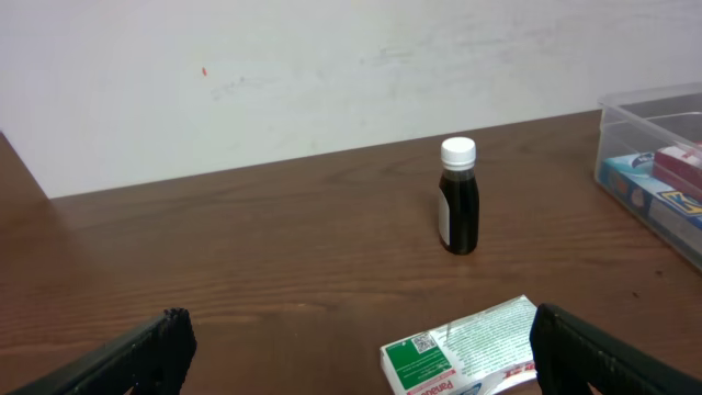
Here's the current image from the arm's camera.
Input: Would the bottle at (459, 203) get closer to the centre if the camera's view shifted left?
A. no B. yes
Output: A. no
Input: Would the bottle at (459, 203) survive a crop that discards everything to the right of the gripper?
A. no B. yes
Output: A. no
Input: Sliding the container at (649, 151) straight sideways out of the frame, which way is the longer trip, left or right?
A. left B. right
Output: A. left
